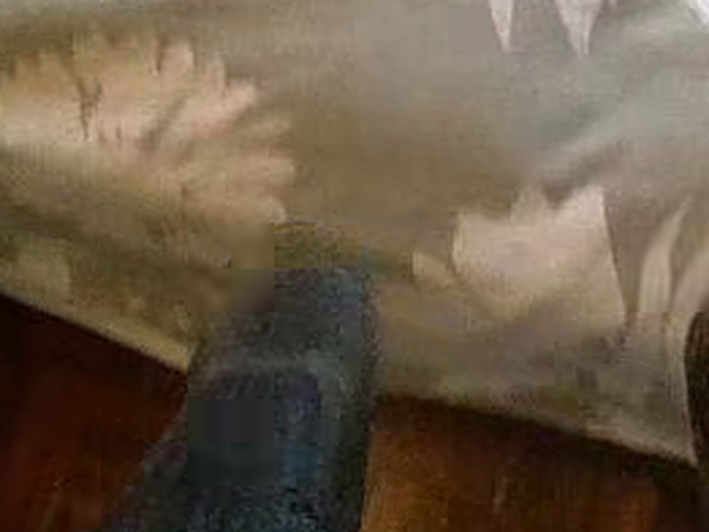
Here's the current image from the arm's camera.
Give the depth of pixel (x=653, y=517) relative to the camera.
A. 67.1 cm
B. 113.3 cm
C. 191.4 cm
A
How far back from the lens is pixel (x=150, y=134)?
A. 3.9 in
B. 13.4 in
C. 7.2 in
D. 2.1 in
B
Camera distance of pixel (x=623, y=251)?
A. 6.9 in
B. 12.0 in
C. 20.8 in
B
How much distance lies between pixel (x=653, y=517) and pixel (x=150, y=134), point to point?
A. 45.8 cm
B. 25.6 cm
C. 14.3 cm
A
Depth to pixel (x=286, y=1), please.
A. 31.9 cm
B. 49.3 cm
A
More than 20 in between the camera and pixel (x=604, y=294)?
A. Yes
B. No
B
